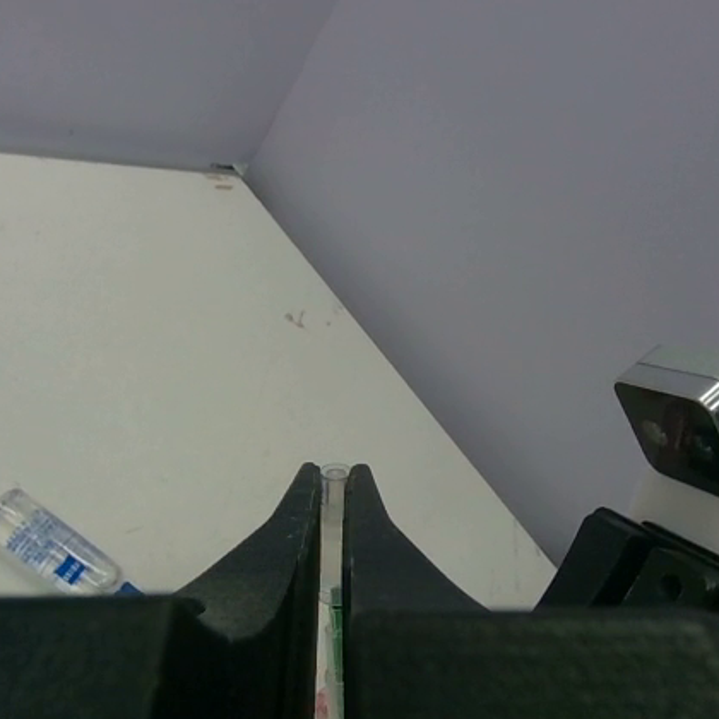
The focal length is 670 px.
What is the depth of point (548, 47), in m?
0.678
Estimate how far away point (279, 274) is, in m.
0.795
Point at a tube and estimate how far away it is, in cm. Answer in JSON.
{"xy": [59, 546], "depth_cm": 40.0}
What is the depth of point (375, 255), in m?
0.848
